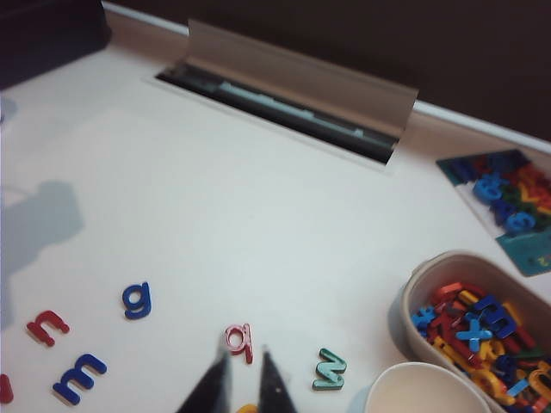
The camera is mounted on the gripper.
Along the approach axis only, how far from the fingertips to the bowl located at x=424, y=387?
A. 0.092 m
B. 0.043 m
A. 0.092 m
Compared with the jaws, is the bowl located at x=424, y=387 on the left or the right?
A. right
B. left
A. right
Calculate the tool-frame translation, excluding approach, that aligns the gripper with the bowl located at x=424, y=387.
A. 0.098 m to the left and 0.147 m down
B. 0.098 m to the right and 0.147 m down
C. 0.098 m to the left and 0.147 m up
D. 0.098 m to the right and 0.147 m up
B. 0.098 m to the right and 0.147 m down
